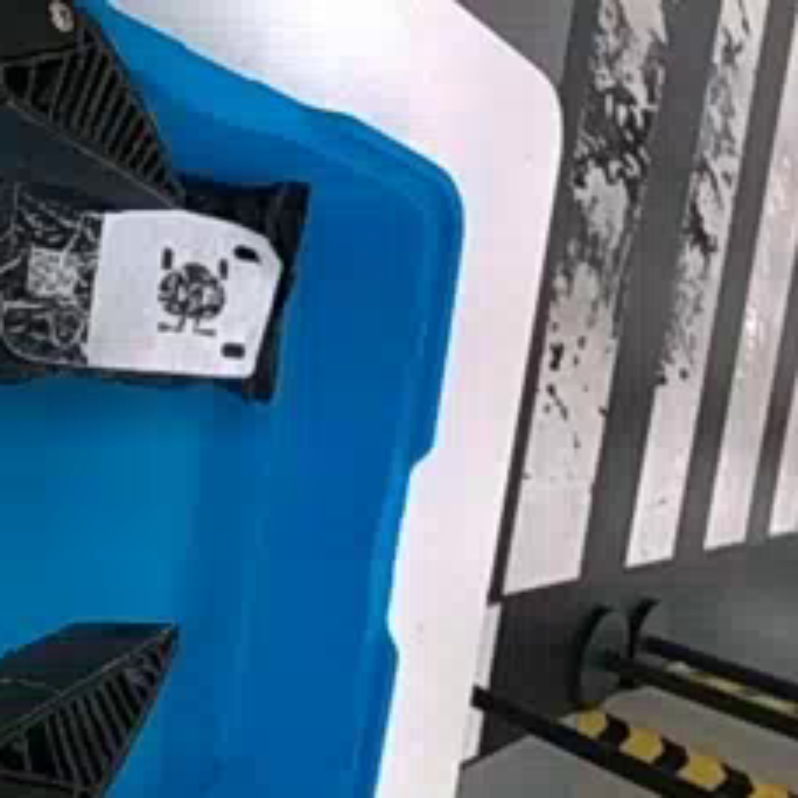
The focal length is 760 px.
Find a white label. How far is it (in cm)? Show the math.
Location: (187, 271)
Edge pixels: (174, 374), (197, 215)
Size in pixels = sqrt((197 - 174)^2 + (374 - 215)^2) = 161 px
Physical size ≈ 5.4 cm
Distance = focal length * physical size / size in pixels = 760 * 5.4 / 161 = 25.5 cm
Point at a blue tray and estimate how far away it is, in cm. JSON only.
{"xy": [40, 505], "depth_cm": 27.3}
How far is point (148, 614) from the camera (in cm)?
31.8
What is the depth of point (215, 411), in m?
0.324
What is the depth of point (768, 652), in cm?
417.7
